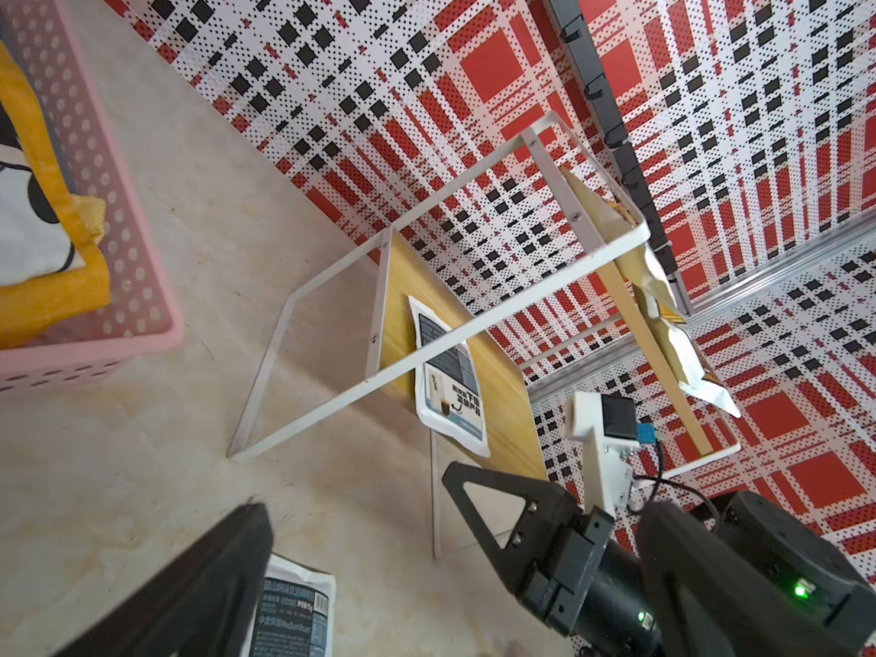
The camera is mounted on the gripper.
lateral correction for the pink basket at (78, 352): left
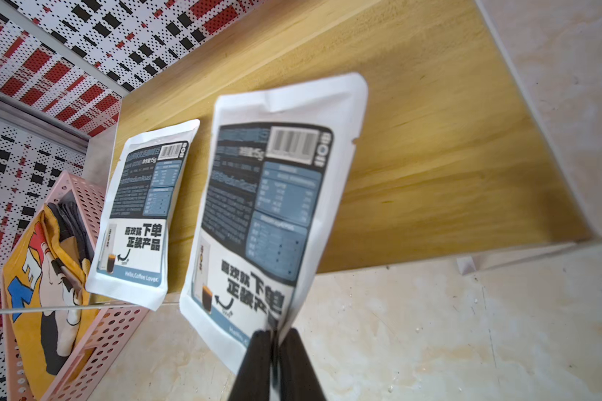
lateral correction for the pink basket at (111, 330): left
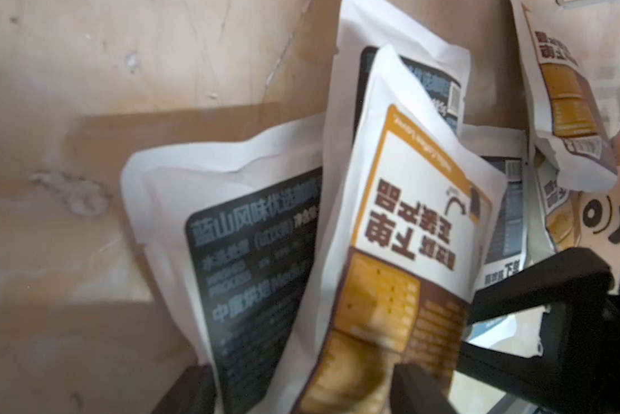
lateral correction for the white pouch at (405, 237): right
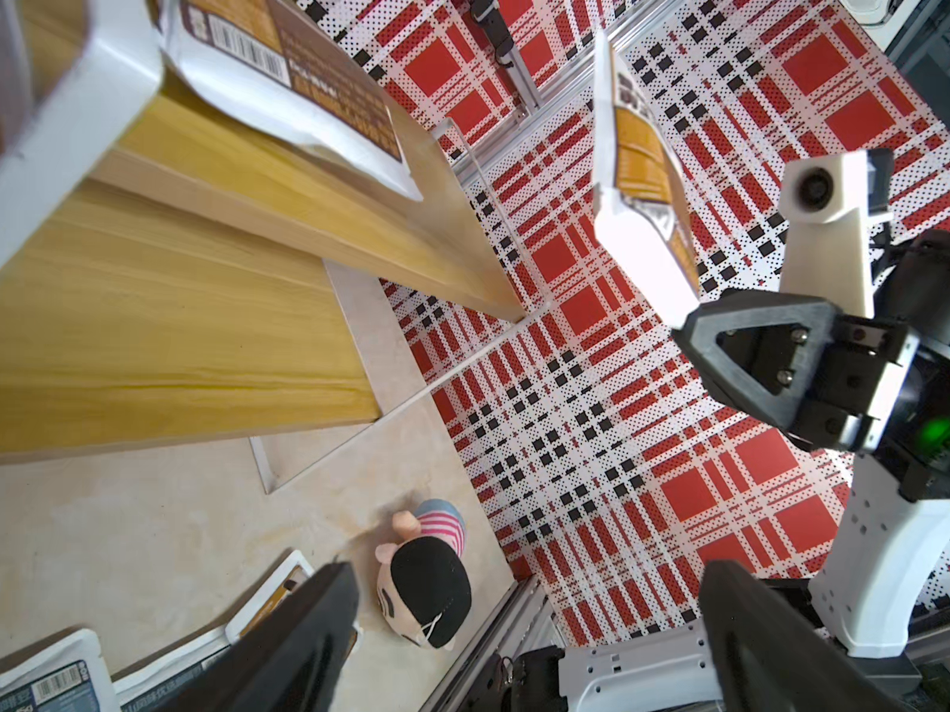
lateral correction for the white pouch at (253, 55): left
